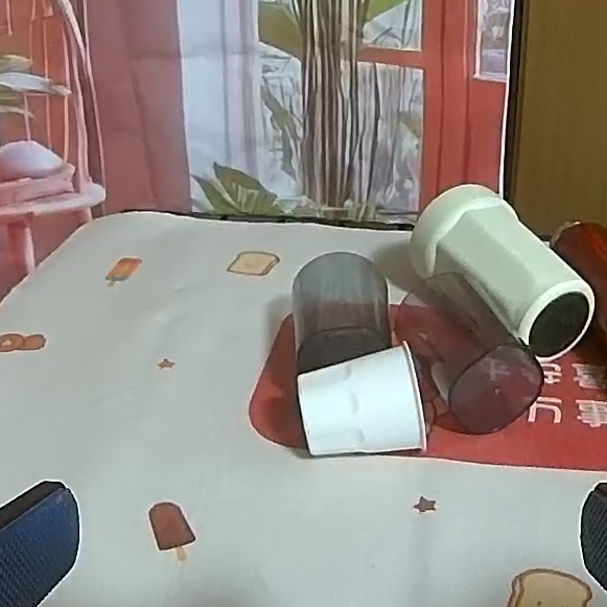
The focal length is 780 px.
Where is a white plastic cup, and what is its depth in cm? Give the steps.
Pixel: (470, 231)
Edge pixels: (423, 211), (588, 324)
Size in pixels = sqrt((588 - 423)**2 + (324 - 211)**2) = 200 px
True size ~ 14.9 cm
Distance = focal length * true size / size in pixels = 780 * 14.9 / 200 = 58.1 cm
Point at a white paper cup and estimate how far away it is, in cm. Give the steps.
Pixel: (359, 405)
Edge pixels: (302, 417), (419, 395)
Size in pixels = sqrt((419 - 302)**2 + (417 - 395)**2) = 119 px
True size ~ 6.6 cm
Distance = focal length * true size / size in pixels = 780 * 6.6 / 119 = 43.3 cm
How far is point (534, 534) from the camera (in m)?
0.395
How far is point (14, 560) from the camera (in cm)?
10.9
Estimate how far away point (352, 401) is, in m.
0.427
